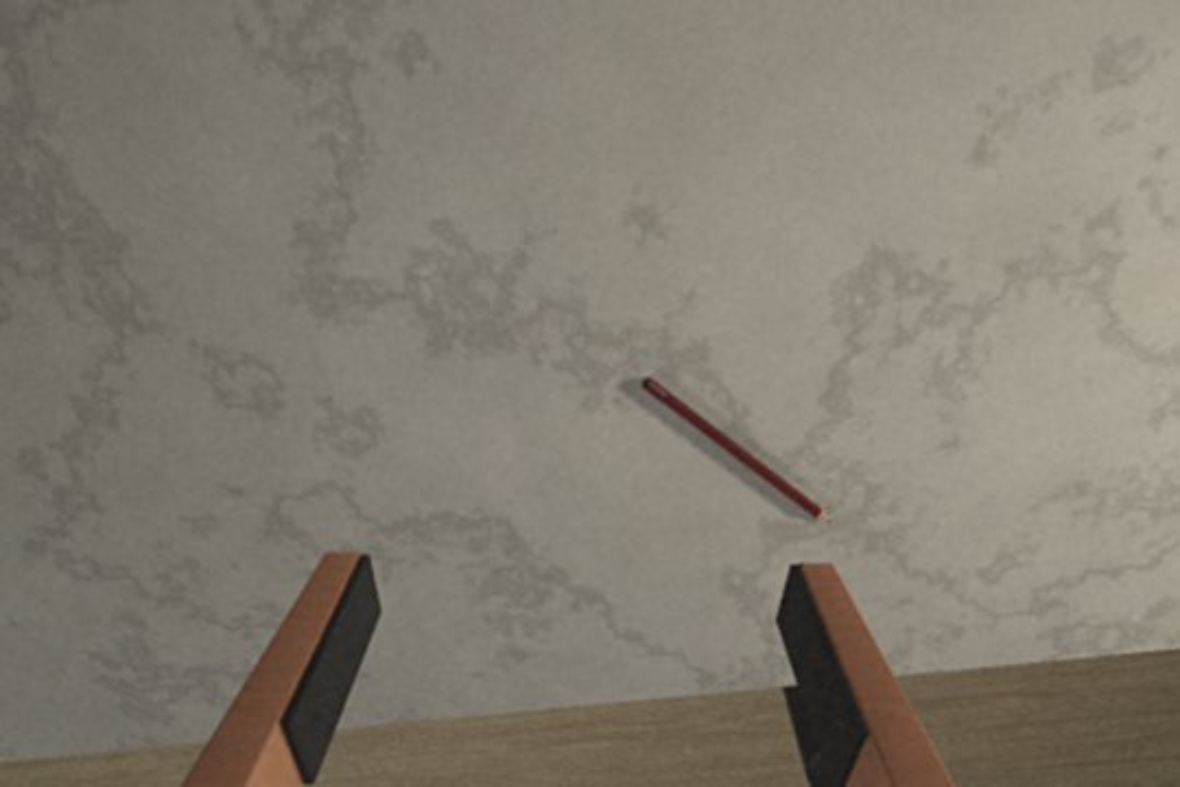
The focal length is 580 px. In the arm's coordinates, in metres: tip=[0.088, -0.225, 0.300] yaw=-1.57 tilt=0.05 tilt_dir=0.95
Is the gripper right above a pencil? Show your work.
Pencil: at (730, 447)
Going straight down, the gripper lands at: (607, 265)
Error right in the image ≈ 0.073 m
Error up in the image ≈ -0.096 m
Image right, in the arm's axes = (cos(yaw), sin(yaw)) = (cos(-1.57), sin(-1.57)) = (0.001, -1.000)
Image up, in the arm's axes = (-sin(yaw), cos(yaw)) = (1.000, 0.001)
Move = error right × image right + error up × image up = 0.073 × (0.001, -1.000) + (-0.096) × (1.000, 0.001) = (-0.096, -0.073) m
New position = tip + move = (0.088, -0.225) + (-0.096, -0.073) = (-0.008, -0.298) m
Distance to move = √((-0.096)² + (-0.073)²) = 0.121 m
Lined up (within 0.02 m)? 0.121 ≥ 0.02, so no
